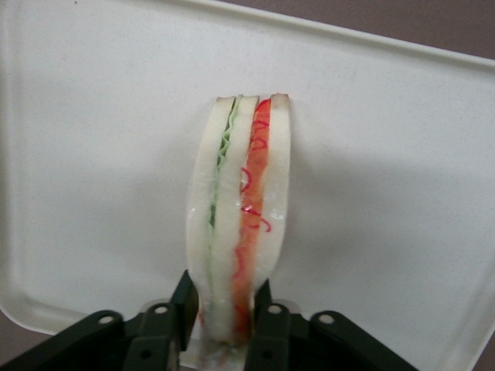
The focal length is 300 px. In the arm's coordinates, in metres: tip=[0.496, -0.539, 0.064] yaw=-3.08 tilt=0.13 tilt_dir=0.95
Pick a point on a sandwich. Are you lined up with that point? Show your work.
Sandwich: pixel (240, 202)
Going straight down, the gripper lands at: (227, 285)
Gap right in the picture ≈ 0.009 m
Gap up in the picture ≈ 0.055 m
Picture right, in the arm's axes = (cos(yaw), sin(yaw)) = (cos(-3.08), sin(-3.08)) = (-0.998, -0.062)
Picture up, in the arm's axes = (-sin(yaw), cos(yaw)) = (0.062, -0.998)
Move = gap right × picture right + gap up × picture up = 0.009 × (-0.998, -0.062) + 0.055 × (0.062, -0.998) = (-0.006, -0.055) m
Goal = tip + move = (0.496, -0.539) + (-0.006, -0.055) = (0.490, -0.594) m
Distance to move = √((-0.006)² + (-0.055)²) = 0.055 m
Lined up (within 0.02 m)? 0.055 ≥ 0.02, so no
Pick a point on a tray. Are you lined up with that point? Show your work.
Tray: pixel (387, 154)
Going straight down, the gripper lands at: (227, 285)
Gap right in the picture ≈ 0.097 m
Gap up in the picture ≈ 0.064 m
Picture right, in the arm's axes = (cos(yaw), sin(yaw)) = (cos(-3.08), sin(-3.08)) = (-0.998, -0.062)
Picture up, in the arm's axes = (-sin(yaw), cos(yaw)) = (0.062, -0.998)
Move = gap right × picture right + gap up × picture up = 0.097 × (-0.998, -0.062) + 0.064 × (0.062, -0.998) = (-0.093, -0.070) m
Goal = tip + move = (0.496, -0.539) + (-0.093, -0.070) = (0.403, -0.609) m
Distance to move = √((-0.093)² + (-0.070)²) = 0.116 m
Lined up (within 0.02 m)? 0.116 ≥ 0.02, so no
